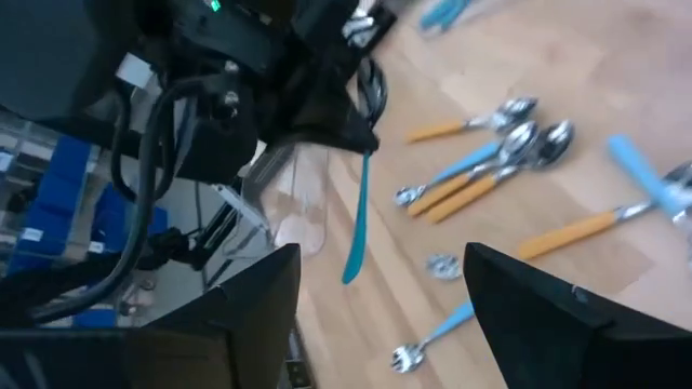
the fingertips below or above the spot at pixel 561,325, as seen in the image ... above
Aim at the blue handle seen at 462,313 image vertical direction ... down
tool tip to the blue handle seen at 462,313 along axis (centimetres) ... 22
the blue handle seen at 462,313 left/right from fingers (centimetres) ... 12 to the right
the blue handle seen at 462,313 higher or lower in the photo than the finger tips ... lower
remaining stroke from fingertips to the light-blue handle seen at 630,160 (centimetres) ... 22
